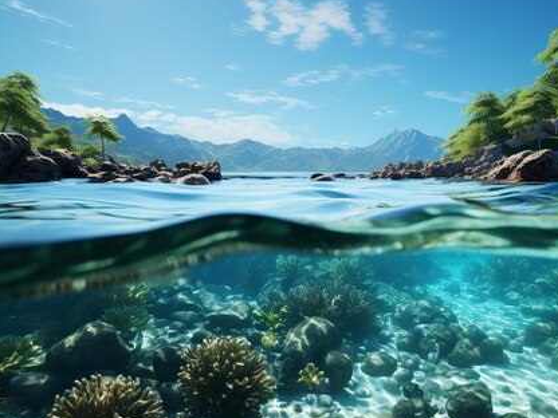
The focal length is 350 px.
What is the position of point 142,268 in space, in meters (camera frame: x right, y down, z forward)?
(-1.68, 0.77, 4.69)

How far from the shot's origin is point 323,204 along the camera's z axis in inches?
276

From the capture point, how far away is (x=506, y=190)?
7.84m

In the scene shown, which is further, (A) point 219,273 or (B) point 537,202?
(A) point 219,273

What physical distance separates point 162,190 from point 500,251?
7.83 m

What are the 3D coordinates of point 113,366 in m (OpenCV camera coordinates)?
(-4.17, 4.08, 9.55)

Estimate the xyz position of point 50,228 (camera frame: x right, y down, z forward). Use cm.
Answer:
(-264, 24, 453)

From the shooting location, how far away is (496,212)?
5.18 metres

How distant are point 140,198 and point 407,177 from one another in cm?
1707

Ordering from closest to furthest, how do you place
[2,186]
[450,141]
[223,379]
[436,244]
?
[436,244] → [223,379] → [2,186] → [450,141]

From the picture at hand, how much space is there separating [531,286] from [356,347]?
13991 mm

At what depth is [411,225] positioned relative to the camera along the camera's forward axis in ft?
16.0

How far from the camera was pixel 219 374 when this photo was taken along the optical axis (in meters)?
7.64

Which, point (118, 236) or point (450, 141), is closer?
point (118, 236)

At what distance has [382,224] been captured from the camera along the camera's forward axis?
4.92m

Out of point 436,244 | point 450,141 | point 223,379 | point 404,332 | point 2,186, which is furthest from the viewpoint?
point 450,141

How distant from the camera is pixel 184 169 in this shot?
17691 millimetres

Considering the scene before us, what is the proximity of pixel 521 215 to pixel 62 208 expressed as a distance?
736 centimetres

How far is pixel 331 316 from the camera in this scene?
40.1 ft

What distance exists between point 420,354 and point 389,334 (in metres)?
1.75

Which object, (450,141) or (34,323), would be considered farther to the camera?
(450,141)

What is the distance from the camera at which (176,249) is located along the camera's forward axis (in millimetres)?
4607

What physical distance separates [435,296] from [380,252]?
15.4 meters
